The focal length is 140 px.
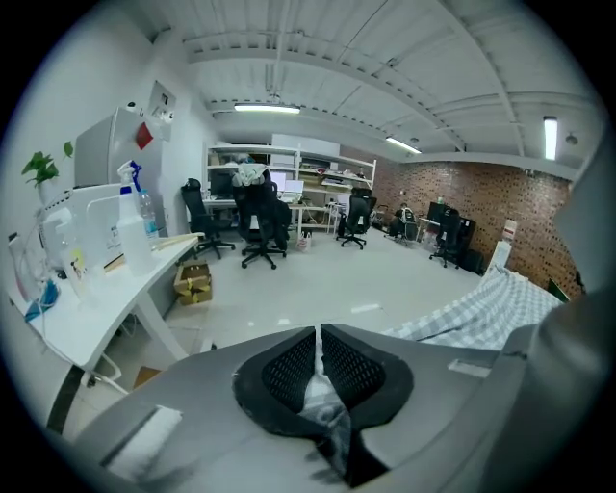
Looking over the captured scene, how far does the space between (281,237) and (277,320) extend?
0.897 meters

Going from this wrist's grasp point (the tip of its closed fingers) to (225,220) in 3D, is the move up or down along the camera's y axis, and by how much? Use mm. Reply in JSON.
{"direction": "up", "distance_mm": 513}

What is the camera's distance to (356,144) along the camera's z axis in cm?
336.7

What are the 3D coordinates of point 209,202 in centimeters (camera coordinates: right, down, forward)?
(-179.4, -84.6, 218.7)

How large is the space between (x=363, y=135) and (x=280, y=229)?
3.746 meters

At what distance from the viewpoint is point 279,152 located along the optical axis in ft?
9.205

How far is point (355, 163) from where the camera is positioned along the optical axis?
3188 mm

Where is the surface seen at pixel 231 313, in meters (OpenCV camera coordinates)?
(-0.667, 0.529, 1.072)

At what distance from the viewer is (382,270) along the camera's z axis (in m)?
2.023

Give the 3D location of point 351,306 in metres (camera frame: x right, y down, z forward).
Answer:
(0.391, 0.540, 1.310)

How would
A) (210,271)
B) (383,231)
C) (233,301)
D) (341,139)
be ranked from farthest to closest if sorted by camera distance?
1. (383,231)
2. (341,139)
3. (210,271)
4. (233,301)

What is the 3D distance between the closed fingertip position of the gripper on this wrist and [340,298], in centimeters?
138.8

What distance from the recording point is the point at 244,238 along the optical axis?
5.150ft

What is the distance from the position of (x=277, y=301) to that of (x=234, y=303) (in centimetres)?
39.8

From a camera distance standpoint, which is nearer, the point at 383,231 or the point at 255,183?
the point at 255,183

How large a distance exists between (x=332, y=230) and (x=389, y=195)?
302.1 cm

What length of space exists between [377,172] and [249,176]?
569.6 cm

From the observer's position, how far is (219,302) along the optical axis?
1155 millimetres

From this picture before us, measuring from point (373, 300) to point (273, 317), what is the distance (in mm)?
1004

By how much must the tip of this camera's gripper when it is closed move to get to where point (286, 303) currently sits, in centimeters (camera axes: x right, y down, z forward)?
(-23.3, 43.7, 116.4)

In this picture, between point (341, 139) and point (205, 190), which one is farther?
point (341, 139)

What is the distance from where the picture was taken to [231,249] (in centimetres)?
216.1

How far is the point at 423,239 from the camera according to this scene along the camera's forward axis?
319.5 cm

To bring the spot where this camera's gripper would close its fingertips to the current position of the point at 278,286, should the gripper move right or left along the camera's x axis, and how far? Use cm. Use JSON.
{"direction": "left", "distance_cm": 35.0}

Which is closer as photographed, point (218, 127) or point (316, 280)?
point (316, 280)

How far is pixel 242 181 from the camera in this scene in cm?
120.9

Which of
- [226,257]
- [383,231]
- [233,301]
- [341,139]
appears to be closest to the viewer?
[233,301]
